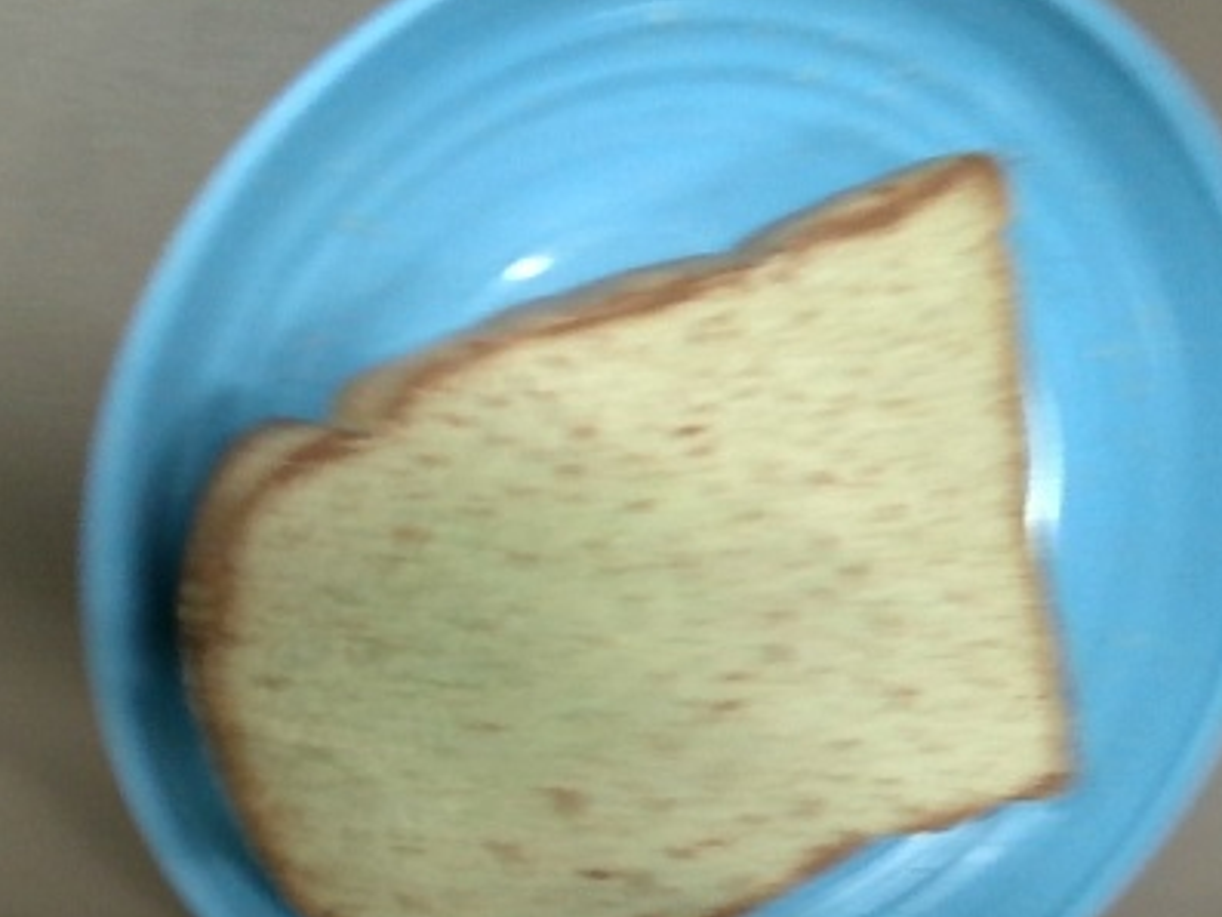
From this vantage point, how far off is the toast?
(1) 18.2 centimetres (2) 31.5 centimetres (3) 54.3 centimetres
(1)
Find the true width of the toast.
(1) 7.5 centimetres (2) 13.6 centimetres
(2)
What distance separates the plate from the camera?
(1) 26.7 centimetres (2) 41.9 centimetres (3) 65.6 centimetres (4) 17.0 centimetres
(4)
